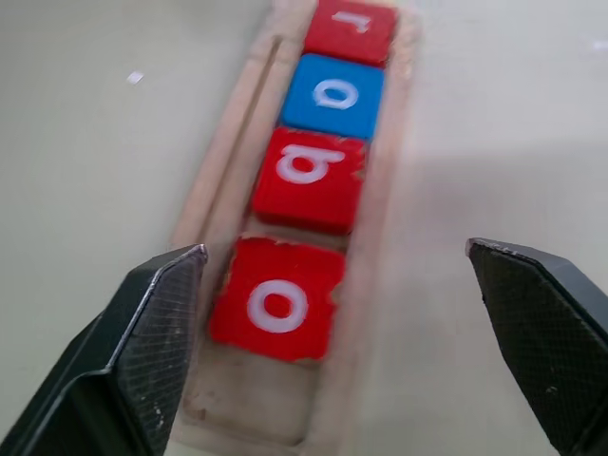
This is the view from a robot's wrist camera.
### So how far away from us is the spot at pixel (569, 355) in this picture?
6cm

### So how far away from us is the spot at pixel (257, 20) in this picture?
15cm

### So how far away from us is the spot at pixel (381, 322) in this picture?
11cm

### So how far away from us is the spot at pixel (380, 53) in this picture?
14cm

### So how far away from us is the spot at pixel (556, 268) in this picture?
7cm

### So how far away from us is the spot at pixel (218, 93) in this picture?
14cm

